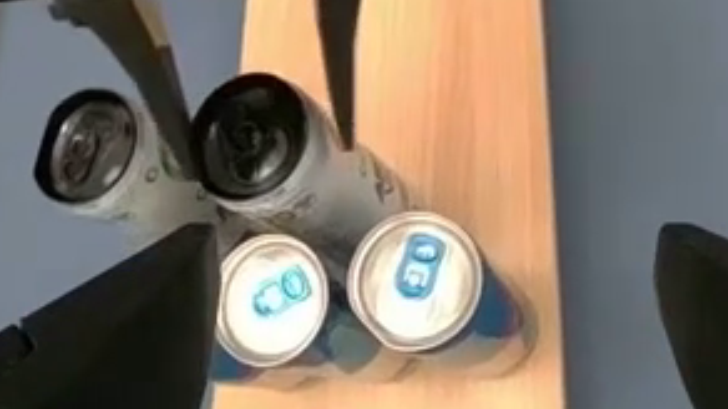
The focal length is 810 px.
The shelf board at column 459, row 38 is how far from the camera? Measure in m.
0.455 metres.
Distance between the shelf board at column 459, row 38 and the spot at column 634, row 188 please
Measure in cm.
12.8 centimetres.
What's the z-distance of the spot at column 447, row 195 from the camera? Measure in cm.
43.5 centimetres.
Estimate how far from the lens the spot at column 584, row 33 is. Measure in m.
0.479 metres.
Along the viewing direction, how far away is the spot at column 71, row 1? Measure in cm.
25.7 centimetres.
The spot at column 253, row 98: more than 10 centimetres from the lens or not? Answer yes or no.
Yes.
